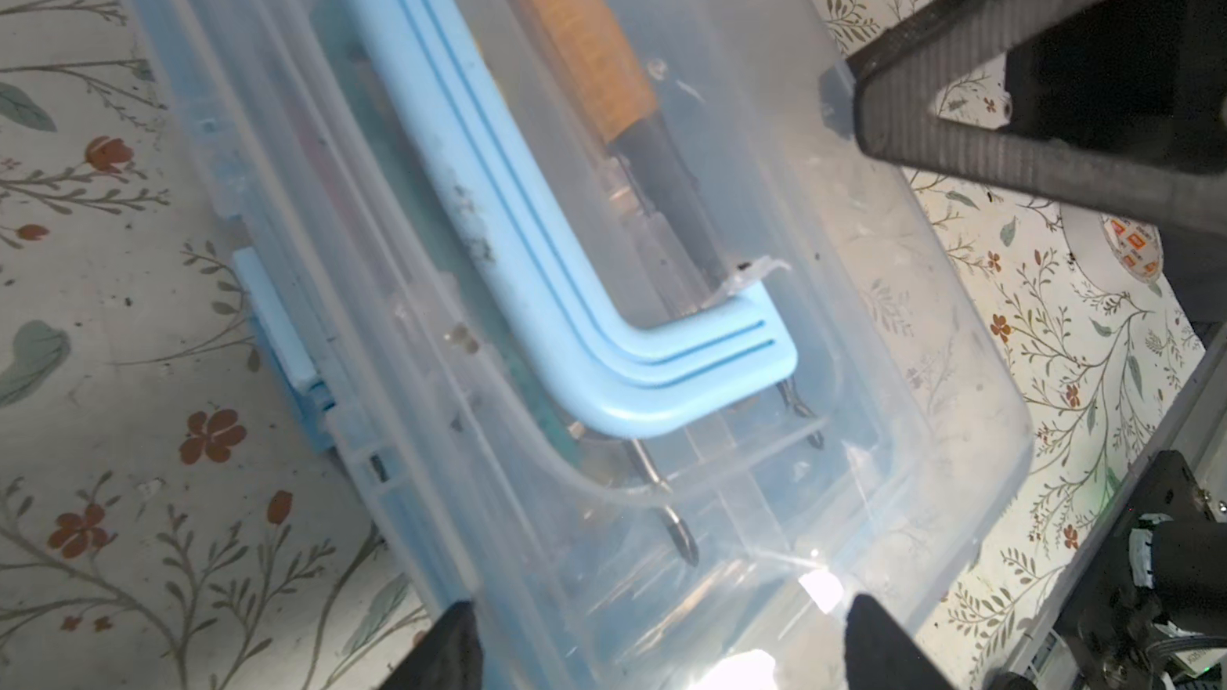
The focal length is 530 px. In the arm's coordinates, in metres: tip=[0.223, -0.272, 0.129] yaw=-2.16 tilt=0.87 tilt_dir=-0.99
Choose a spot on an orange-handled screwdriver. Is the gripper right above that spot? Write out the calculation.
Orange-handled screwdriver: pixel (583, 36)
Spot straight below the gripper: (521, 573)
Gap right in the image ≈ -0.019 m (as if seen from straight overhead; perspective puts the point's pixel right of the landing spot)
Gap up in the image ≈ 0.115 m
Image right, in the arm's axes = (cos(yaw), sin(yaw)) = (cos(-2.16), sin(-2.16)) = (-0.556, -0.831)
Image up, in the arm's axes = (-sin(yaw), cos(yaw)) = (0.831, -0.556)
Move = gap right * image right + gap up * image up = -0.019 * (-0.556, -0.831) + 0.115 * (0.831, -0.556) = (0.106, -0.048) m
Goal = tip + move = (0.223, -0.272) + (0.106, -0.048) = (0.329, -0.320) m
Distance to move = sqrt(0.106^2 + (-0.048)^2) = 0.116 m
Lined up (within 0.02 m)? 0.116 >= 0.02, so no
